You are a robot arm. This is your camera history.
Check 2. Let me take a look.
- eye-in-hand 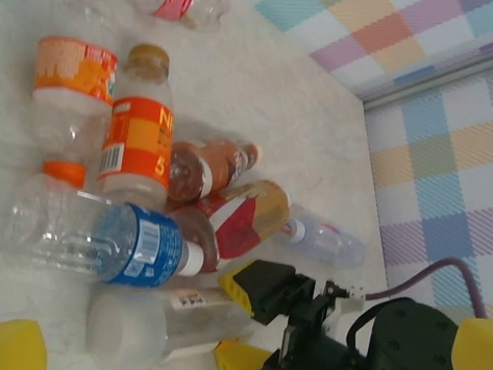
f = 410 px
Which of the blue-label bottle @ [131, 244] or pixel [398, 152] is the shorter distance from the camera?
the blue-label bottle @ [131, 244]
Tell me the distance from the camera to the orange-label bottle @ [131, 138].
approx. 33.0 centimetres
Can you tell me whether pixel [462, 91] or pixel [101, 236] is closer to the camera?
pixel [101, 236]
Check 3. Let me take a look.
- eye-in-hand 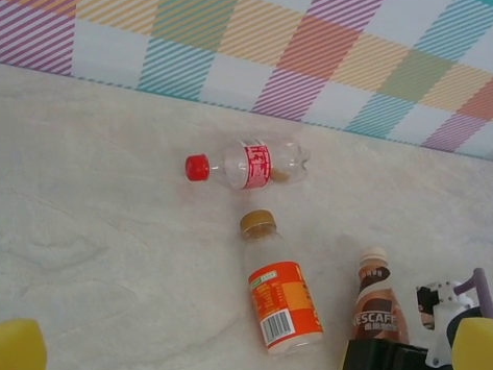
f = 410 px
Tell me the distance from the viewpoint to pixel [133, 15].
approx. 48.2 centimetres
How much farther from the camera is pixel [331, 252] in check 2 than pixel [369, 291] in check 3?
11.9 centimetres
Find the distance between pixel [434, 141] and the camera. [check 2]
approx. 88.0 centimetres
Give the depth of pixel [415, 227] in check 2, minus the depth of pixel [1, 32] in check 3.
38.8 centimetres
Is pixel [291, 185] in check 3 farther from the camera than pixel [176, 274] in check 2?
yes
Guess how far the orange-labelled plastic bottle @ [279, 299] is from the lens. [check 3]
approx. 39.9 centimetres
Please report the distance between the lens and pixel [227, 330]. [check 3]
approx. 41.9 centimetres
